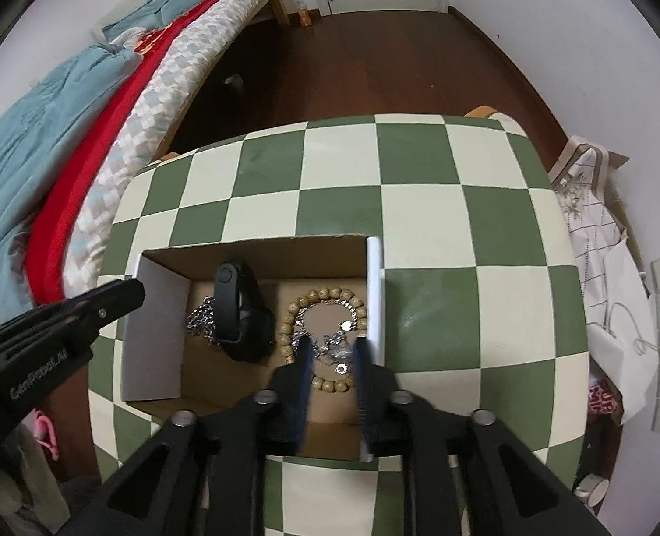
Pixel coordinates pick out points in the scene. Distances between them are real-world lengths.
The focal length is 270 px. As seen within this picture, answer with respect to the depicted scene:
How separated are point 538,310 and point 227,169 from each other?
337mm

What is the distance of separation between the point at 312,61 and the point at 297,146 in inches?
47.20

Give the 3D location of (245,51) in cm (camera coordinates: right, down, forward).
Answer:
(-54.6, -139.1, 125.3)

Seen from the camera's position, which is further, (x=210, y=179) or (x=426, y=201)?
(x=210, y=179)

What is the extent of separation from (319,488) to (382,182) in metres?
0.27

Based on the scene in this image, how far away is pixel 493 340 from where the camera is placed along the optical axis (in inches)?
6.83

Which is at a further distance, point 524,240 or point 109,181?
point 109,181

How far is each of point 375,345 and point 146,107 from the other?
0.63 m

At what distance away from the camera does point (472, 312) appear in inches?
7.24

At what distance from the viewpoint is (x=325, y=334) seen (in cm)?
19.8

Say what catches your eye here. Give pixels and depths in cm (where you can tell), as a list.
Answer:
- thin silver necklace (334, 351)
- wooden bead bracelet (330, 295)
- green-and-cream checked table (422, 197): 22.1 cm
- open cardboard box (255, 247): 16.2 cm
- bed (115, 123)
- silver chain (201, 318)

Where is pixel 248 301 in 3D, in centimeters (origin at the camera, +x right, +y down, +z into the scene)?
(-5.4, 2.2, 17.2)

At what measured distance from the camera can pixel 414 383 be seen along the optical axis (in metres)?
0.18

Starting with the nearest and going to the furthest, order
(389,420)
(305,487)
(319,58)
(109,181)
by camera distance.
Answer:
(389,420)
(305,487)
(109,181)
(319,58)

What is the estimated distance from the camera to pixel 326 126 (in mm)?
265

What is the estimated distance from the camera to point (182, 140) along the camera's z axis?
100.8 centimetres

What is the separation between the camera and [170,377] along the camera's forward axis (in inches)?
7.42

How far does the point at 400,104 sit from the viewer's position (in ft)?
2.78
